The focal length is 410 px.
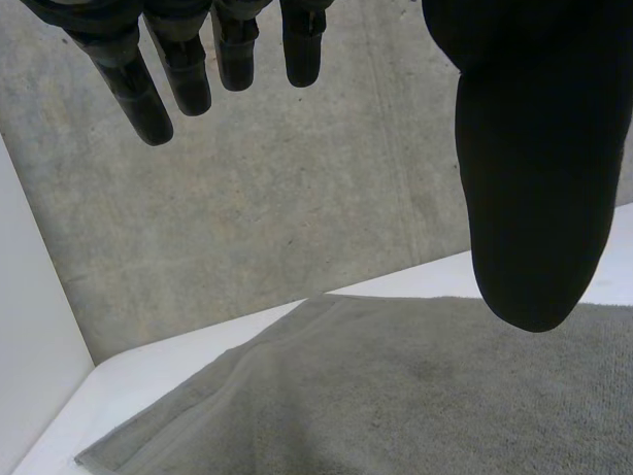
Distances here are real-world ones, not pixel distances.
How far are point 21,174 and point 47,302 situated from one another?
7.67 inches

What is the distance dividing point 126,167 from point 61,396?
33.3cm

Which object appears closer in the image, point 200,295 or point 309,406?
point 309,406

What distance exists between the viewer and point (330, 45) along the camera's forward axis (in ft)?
2.066

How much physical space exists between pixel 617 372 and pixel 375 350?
0.219 meters

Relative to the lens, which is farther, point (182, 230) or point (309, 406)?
point (182, 230)

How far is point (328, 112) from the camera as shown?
64.7cm

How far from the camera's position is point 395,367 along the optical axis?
1.345 feet

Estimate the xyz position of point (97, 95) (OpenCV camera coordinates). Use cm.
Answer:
(-32.1, -20.9, 59.3)

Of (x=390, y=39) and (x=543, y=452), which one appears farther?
(x=390, y=39)

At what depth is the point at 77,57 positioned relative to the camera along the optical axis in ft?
1.904

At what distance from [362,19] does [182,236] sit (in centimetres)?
44.3

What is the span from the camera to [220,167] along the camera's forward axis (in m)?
0.637

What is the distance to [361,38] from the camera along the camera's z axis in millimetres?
635

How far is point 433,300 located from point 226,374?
0.280 m

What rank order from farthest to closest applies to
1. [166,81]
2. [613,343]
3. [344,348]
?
[166,81]
[344,348]
[613,343]

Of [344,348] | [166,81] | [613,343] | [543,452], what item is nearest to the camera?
[543,452]

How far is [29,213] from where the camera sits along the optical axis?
0.592 m

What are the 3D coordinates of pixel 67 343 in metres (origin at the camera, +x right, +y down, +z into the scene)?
(-0.365, 0.156, 0.589)

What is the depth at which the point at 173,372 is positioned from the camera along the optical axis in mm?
540

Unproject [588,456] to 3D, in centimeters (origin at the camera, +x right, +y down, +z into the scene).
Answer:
(17.6, 14.3, 25.8)

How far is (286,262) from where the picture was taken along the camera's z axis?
68.0 centimetres
